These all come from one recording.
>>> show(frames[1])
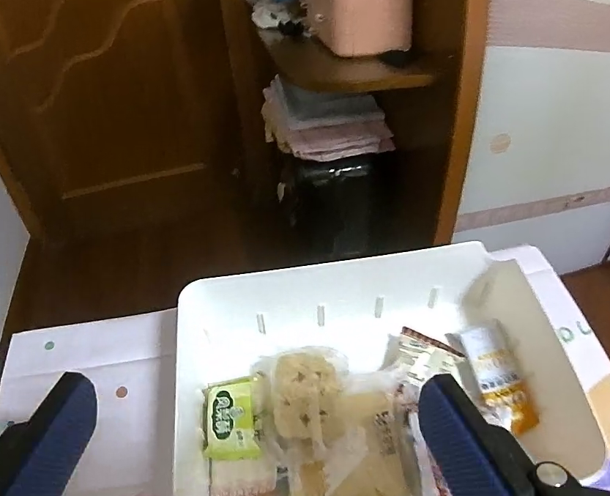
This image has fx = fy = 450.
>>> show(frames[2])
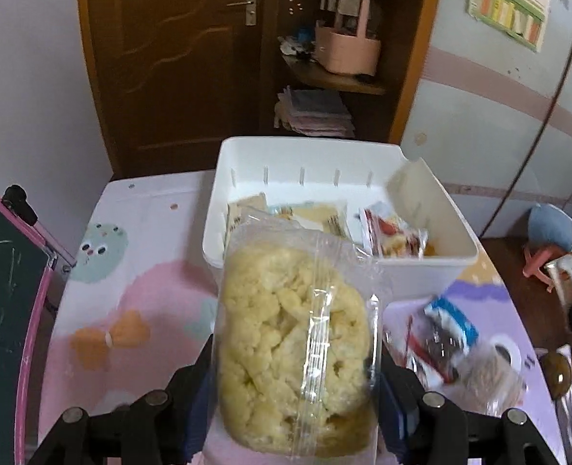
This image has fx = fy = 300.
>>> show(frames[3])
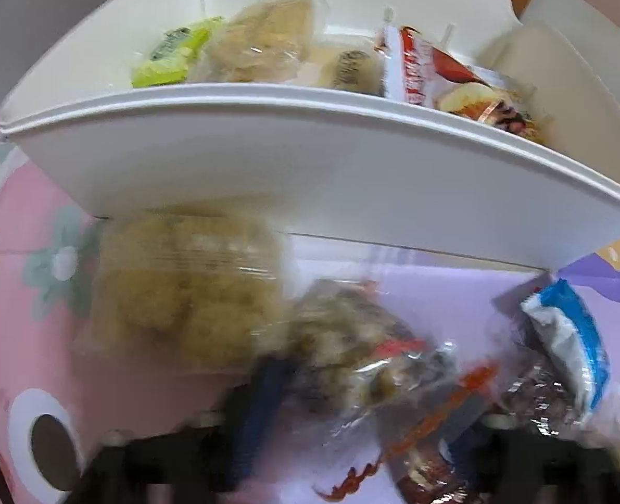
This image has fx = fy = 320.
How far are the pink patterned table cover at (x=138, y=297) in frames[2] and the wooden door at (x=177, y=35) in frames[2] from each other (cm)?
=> Somewhere around 127.6 cm.
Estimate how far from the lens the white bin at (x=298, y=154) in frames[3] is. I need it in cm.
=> Roughly 9.3 cm.
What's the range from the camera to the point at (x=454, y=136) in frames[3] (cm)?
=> Maybe 7.4 cm.
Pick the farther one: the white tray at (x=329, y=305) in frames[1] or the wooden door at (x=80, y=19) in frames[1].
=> The more distant is the wooden door.
